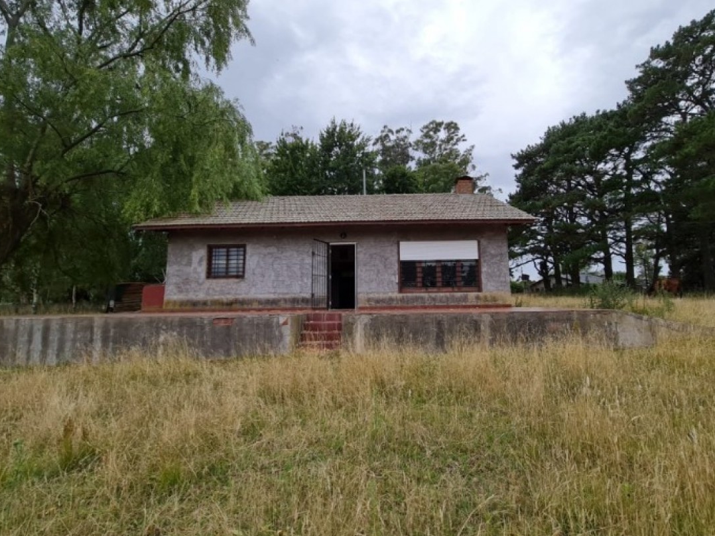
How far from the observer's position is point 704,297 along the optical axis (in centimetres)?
1747

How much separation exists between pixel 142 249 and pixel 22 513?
21.0 m

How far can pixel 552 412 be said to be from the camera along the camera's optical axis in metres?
4.00

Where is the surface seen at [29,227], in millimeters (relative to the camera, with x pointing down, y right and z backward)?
(-1275, -10138, -13312)

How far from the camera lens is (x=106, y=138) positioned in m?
11.3

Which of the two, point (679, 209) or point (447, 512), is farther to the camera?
point (679, 209)

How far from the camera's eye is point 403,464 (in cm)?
326

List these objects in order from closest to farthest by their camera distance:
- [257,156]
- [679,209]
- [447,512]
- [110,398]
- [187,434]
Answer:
[447,512]
[187,434]
[110,398]
[257,156]
[679,209]

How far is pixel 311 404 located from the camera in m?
4.73

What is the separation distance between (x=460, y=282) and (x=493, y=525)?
35.4 feet

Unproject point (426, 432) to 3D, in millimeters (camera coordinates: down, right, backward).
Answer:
(1526, 652, -3800)

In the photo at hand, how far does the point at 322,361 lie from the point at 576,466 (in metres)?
4.24

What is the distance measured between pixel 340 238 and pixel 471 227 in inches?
168

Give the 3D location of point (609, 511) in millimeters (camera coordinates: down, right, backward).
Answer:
(1437, 1492, -2351)

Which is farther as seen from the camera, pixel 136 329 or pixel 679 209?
pixel 679 209

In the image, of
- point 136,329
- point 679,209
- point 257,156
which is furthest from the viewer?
point 679,209

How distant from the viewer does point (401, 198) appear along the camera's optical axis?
15776 millimetres

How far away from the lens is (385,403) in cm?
468

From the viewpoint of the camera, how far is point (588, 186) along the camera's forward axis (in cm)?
2798

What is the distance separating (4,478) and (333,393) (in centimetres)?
293

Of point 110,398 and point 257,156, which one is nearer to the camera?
point 110,398

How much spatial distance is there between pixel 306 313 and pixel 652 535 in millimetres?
8248

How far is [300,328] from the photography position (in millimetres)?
9450
